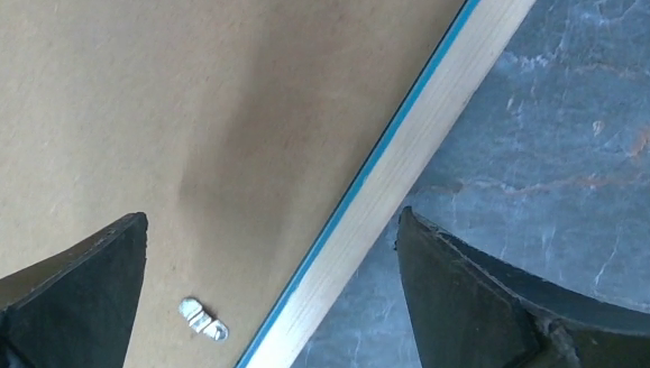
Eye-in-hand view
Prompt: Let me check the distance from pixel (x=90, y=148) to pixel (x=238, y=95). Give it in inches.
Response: 2.2

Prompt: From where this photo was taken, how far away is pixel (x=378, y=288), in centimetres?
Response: 19.7

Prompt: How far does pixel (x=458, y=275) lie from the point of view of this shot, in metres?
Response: 0.102

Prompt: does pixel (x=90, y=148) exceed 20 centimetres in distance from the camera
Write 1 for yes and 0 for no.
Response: 0

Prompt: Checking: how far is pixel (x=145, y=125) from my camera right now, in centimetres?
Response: 16.3

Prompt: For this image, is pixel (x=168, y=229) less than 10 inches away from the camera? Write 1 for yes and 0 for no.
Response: 1

